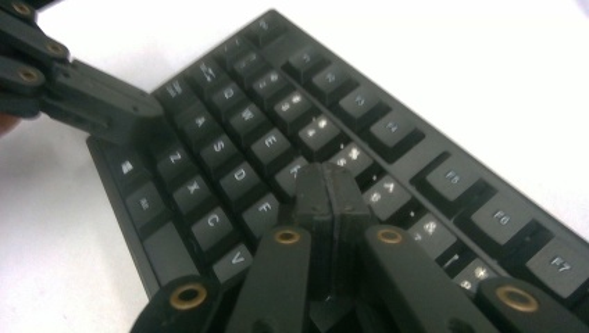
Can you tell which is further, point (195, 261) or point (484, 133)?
point (484, 133)

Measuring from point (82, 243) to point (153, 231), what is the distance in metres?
0.05

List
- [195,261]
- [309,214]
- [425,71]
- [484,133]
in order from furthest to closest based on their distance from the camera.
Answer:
[425,71] > [484,133] > [195,261] > [309,214]

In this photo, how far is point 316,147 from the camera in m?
0.12

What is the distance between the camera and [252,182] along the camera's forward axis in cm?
12.2

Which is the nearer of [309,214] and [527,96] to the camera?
[309,214]

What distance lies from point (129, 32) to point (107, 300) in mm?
189

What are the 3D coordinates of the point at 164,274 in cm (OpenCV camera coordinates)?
(-4.9, 4.1, 11.4)

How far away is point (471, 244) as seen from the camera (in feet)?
0.32

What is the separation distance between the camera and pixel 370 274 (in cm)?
6.4

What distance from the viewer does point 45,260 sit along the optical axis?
14.7cm

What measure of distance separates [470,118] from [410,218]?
68mm

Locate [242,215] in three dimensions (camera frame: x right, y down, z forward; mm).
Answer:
(-20, 19, 116)

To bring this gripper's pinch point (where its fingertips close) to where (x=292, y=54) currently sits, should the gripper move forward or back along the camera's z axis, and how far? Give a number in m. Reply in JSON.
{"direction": "forward", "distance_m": 0.041}

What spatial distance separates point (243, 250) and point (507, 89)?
0.465 ft

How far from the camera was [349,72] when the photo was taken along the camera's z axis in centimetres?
13.8

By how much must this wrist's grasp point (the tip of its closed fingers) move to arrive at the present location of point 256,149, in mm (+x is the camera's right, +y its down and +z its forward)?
(-25, -14, 15)

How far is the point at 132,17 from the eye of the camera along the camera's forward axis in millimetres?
234

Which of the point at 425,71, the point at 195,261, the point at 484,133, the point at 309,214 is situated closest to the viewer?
the point at 309,214

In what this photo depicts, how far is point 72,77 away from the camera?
0.401 feet

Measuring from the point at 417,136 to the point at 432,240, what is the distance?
0.135 ft

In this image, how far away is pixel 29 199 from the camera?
0.17 meters

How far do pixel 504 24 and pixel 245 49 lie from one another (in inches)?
5.52

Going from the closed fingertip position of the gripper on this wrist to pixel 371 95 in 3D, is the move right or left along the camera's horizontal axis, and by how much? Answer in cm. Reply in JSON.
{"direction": "right", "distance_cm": 2.4}

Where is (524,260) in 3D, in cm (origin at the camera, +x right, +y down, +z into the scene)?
(6.9, 2.8, 9.0)

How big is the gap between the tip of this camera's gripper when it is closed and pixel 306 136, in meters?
0.02
